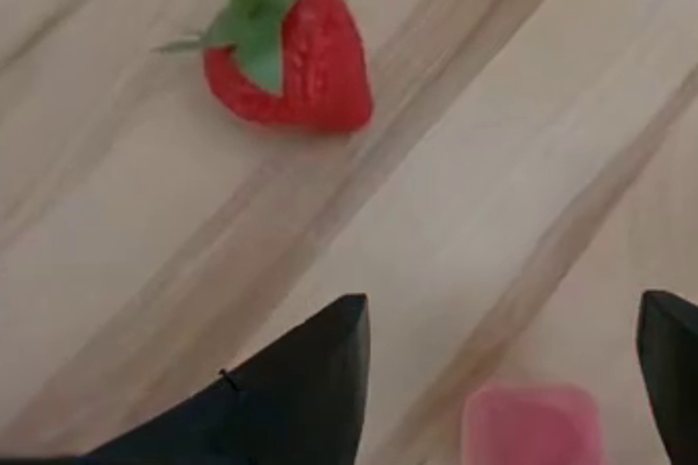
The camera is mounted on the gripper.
Q1. The red strawberry at pixel <285, 50> sits on which side of the fingers, left or right?
A1. left

Q2. camera image wise should i go up or down to be aiming at the red strawberry at pixel <285, 50>
A2. up

